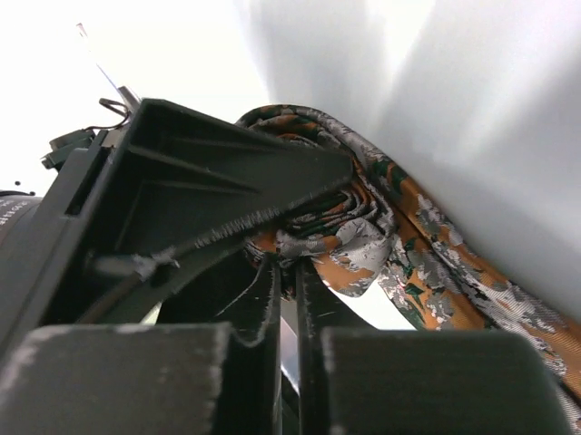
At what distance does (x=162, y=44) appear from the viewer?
1.020 feet

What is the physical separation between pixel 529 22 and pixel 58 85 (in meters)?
0.799

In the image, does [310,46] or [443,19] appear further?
[310,46]

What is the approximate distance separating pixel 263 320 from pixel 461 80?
0.080 m

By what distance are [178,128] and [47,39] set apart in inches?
26.16

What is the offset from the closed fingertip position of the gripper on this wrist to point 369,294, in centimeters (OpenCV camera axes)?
(4.7, 2.8, 6.5)

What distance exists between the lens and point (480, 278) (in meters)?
0.114

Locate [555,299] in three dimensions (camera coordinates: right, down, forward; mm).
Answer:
(77, 24, 104)

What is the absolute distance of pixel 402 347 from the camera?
0.033 m

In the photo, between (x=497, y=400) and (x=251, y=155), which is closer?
(x=497, y=400)

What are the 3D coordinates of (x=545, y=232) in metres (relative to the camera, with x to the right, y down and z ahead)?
(0.068, 0.003, 0.096)

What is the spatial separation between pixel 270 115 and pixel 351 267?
0.075 meters

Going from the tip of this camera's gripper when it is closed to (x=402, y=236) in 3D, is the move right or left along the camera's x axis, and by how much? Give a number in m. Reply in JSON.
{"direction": "right", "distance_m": 0.043}

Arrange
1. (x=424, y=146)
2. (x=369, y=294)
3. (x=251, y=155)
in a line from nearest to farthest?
(x=424, y=146) < (x=251, y=155) < (x=369, y=294)

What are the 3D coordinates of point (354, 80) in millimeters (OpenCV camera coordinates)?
(22, -51, 129)

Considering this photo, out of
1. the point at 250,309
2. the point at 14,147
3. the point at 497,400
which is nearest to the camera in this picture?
the point at 497,400

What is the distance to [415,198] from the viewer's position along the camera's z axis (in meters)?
0.125

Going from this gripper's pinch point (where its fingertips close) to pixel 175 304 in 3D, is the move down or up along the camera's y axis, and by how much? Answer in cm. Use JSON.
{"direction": "down", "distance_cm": 2.2}

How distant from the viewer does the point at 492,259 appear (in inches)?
4.60

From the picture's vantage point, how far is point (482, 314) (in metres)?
0.123

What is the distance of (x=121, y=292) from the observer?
0.100 meters

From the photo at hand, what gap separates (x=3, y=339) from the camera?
8.8cm

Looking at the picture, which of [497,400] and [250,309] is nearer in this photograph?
[497,400]

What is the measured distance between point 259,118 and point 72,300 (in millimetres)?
100

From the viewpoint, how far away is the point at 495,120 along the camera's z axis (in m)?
0.092

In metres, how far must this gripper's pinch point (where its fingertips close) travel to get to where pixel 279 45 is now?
0.096

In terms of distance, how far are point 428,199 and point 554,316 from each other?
0.166 ft
